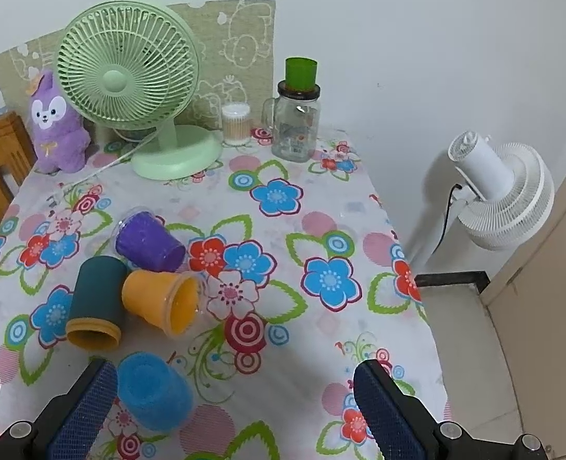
In three-dimensional space, how far apart are the purple cup at x=149, y=239 and the orange cup at x=161, y=302? -> Around 10.0 cm, point to point.
Would you say the dark teal cup at x=97, y=302 lies more than 20 cm from where the camera is? Yes or no? -> Yes.
When you look at this photo, can you tell me which of the two, the spot at x=467, y=420 or the purple cup at x=149, y=239, is positioned farther away from the camera that took it? -> The spot at x=467, y=420 sits farther back.
Which is the far one, the white fan at x=497, y=195 or the orange cup at x=161, y=302? -> Probably the white fan.
